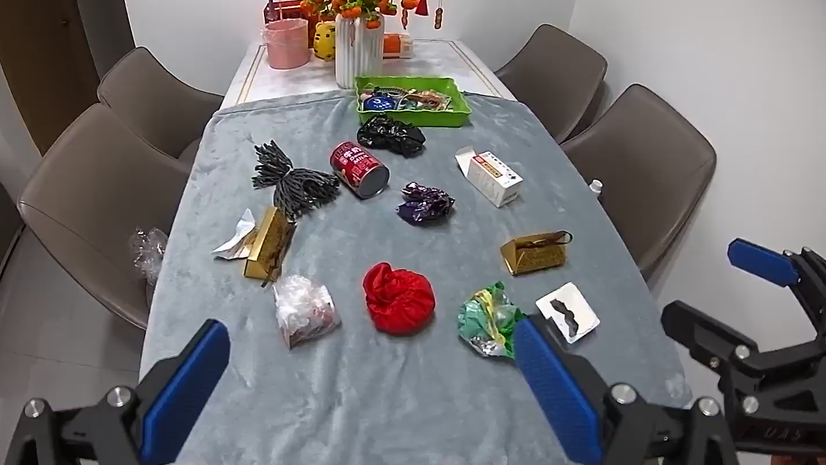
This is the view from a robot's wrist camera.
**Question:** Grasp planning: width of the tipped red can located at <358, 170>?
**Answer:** Somewhere near 6.2 cm.

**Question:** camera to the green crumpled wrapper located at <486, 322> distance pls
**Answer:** The depth is 37.5 cm.

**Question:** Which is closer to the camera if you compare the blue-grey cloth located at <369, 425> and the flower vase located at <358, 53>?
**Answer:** The blue-grey cloth is closest.

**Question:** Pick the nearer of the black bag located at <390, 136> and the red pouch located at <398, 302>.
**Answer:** That's the red pouch.

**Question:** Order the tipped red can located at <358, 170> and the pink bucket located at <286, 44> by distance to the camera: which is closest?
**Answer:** I'd say the tipped red can.

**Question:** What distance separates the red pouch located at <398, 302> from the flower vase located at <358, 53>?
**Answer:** I get 59.8 cm.

